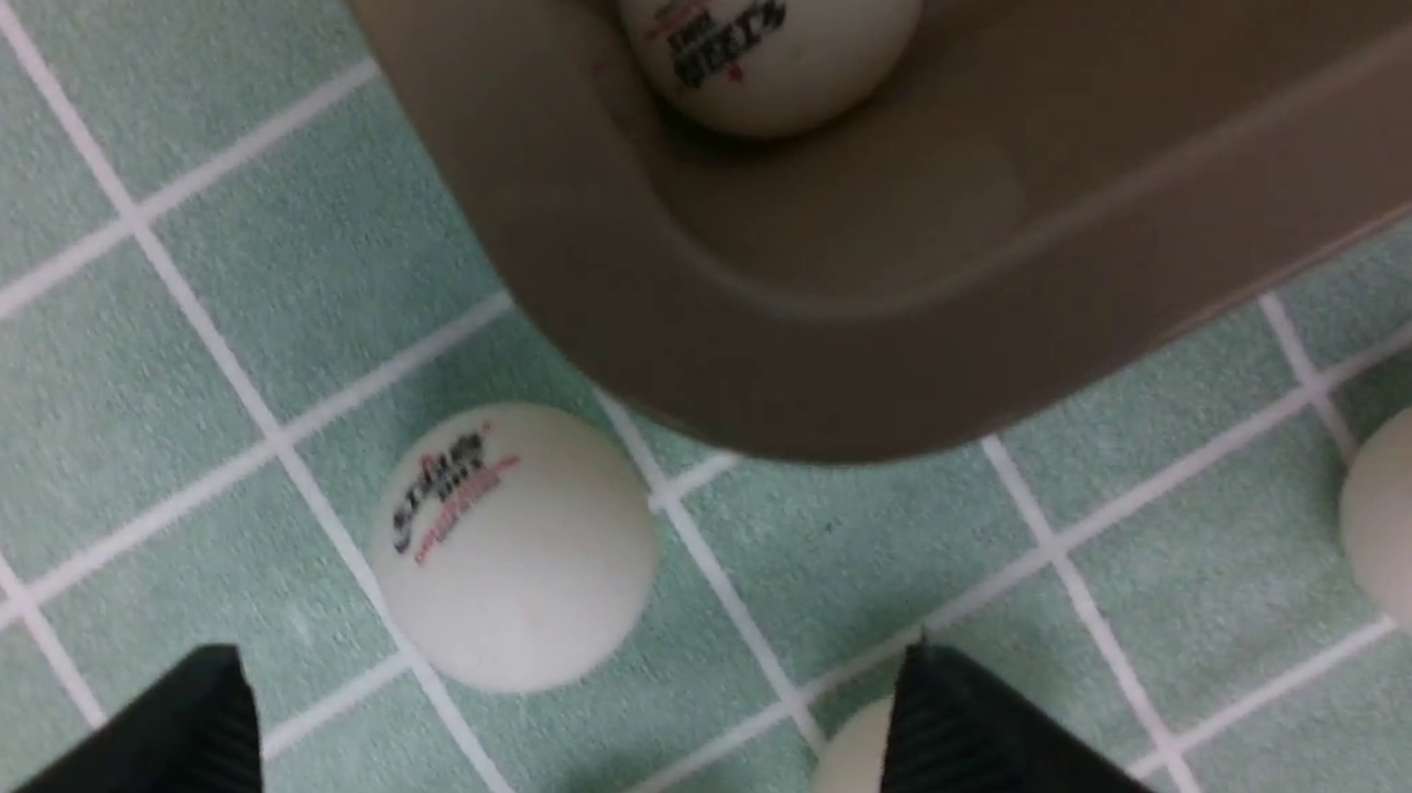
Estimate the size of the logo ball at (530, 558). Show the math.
Real size: about 3.9 cm
Edges: (401, 462), (629, 633)
Size in the image = sqrt((629 - 401)^2 + (633 - 462)^2) = 285 px
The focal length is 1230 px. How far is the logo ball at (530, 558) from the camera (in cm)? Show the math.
Distance from the camera = focal length * real size / size in the image = 1230 * 3.9 / 285 = 16.8 cm
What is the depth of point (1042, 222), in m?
0.105
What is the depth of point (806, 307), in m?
0.104
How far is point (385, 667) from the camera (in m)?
0.199
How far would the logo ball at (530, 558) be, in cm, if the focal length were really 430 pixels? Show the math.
Distance from the camera = focal length * real size / size in the image = 430 * 3.9 / 285 = 5.9 cm
